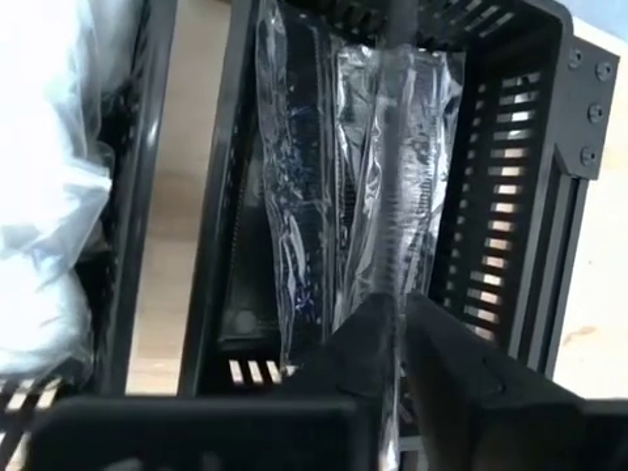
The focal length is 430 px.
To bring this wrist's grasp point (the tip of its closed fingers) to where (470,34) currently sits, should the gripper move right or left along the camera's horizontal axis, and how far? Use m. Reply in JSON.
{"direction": "right", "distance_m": 0.037}

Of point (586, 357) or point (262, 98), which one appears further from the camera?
point (586, 357)

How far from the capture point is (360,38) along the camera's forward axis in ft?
0.54

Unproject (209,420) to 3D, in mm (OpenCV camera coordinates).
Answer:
(-9, 15, 36)

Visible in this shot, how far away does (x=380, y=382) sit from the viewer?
0.06 m

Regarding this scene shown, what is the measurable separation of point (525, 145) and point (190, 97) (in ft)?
0.41

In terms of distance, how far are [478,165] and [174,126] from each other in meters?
0.12

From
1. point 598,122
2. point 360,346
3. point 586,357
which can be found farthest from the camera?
point 586,357

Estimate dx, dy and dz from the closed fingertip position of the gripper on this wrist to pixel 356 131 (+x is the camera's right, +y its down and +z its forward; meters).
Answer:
(-0.005, -0.058, 0.051)

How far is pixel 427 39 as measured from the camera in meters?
0.16

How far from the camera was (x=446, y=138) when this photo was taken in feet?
0.53

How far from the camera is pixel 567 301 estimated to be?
0.19 metres

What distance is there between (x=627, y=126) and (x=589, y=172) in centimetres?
6.9

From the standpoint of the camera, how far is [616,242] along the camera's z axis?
8.71 inches

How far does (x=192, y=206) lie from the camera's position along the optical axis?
163mm

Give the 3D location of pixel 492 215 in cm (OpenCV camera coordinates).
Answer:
(6.9, -0.8, 15.9)

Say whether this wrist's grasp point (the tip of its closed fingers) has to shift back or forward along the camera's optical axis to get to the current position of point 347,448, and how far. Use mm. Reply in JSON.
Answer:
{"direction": "back", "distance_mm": 71}

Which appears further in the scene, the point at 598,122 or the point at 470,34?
the point at 598,122

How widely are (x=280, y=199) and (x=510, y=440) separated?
0.405 feet

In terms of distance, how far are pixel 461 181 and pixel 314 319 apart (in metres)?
0.08

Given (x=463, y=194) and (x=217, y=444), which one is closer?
(x=217, y=444)

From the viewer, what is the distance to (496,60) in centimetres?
15.9

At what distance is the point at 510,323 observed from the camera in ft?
0.49

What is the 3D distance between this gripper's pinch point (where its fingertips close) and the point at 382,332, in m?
0.03

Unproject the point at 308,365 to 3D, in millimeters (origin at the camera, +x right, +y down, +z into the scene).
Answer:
(-1, 21, 69)

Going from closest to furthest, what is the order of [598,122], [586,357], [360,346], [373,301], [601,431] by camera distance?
[601,431]
[360,346]
[373,301]
[598,122]
[586,357]

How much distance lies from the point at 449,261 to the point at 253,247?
0.08 metres
